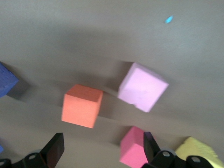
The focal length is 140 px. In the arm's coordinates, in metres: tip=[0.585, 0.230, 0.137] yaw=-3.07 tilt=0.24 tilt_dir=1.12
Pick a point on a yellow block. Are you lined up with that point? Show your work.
Yellow block: at (199, 150)
Where the gripper would land: (114, 91)
Offset right in the picture ≈ 0.182 m
Offset up in the picture ≈ -0.115 m
Picture right, in the arm's axes = (cos(yaw), sin(yaw)) = (cos(-3.07), sin(-3.07)) = (-0.997, -0.072)
Picture up, in the arm's axes = (-sin(yaw), cos(yaw)) = (0.072, -0.997)
Move = offset right * picture right + offset up * picture up = 0.182 * (-0.997, -0.072) + (-0.115) * (0.072, -0.997) = (-0.190, 0.102) m
Goal = tip + move = (0.585, 0.230) + (-0.190, 0.102) = (0.395, 0.332) m
Distance to move = sqrt((-0.190)^2 + 0.102^2) = 0.216 m
Lined up (within 0.02 m)? 0.216 >= 0.02, so no
